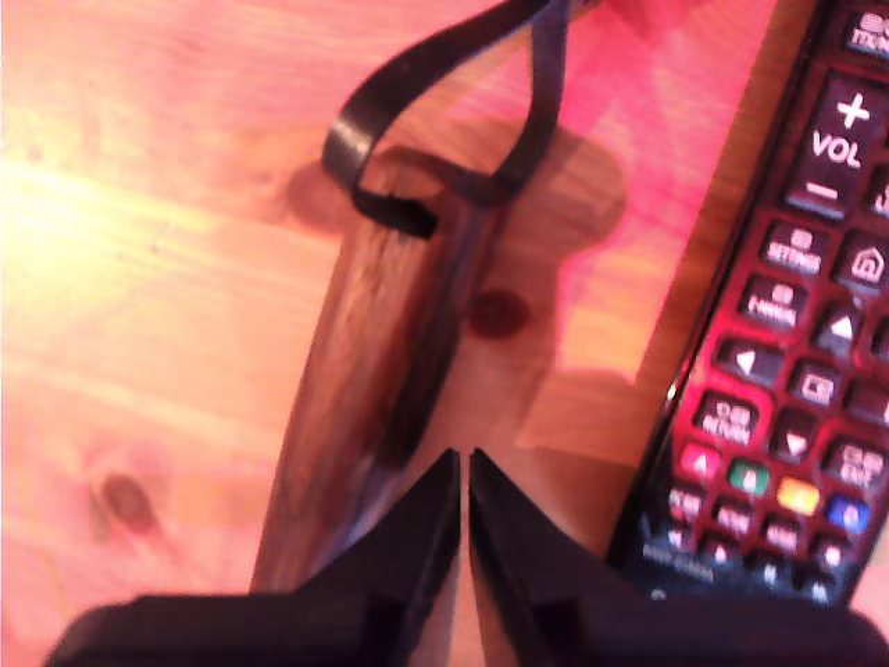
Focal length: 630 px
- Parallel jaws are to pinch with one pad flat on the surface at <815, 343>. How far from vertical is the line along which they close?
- 1°
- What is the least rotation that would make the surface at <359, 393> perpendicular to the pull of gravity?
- 5°
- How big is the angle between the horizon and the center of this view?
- 81°
